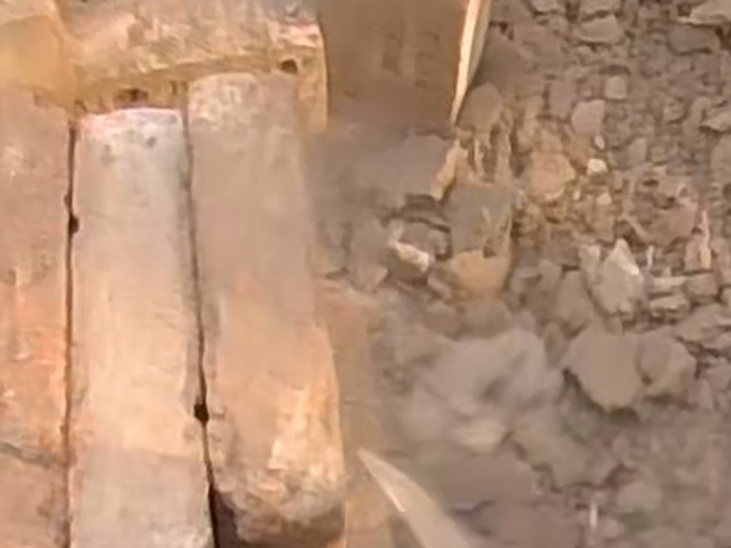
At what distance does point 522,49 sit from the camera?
1.028 m

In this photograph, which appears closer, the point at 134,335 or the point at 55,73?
the point at 134,335

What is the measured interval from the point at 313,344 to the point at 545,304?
41.1cm

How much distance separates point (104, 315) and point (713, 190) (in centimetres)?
59.4

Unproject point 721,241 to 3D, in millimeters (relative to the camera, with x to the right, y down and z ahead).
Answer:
(277, -25, 927)

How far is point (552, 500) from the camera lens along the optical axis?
31.88 inches

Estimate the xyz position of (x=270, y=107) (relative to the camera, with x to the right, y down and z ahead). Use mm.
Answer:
(-44, -78, 577)

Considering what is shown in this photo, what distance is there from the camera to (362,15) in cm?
91.3

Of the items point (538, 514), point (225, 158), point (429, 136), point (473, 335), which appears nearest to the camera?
point (225, 158)

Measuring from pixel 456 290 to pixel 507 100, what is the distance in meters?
0.189

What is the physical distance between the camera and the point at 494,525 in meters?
0.797

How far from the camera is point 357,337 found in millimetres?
777

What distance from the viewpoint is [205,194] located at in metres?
0.549

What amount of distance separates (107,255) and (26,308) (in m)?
0.040

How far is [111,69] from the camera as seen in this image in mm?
905

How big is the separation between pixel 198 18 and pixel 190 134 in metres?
0.387

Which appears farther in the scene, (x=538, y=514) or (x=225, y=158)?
(x=538, y=514)

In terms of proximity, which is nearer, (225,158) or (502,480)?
(225,158)

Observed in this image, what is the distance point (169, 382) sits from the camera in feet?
1.637

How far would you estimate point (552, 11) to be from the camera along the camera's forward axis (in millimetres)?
1067

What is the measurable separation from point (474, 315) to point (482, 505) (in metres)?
0.151

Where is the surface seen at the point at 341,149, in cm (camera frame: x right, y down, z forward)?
(-1.9, -10.2, 99.7)

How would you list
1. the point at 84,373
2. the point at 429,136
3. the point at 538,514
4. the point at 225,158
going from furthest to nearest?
the point at 429,136 → the point at 538,514 → the point at 225,158 → the point at 84,373
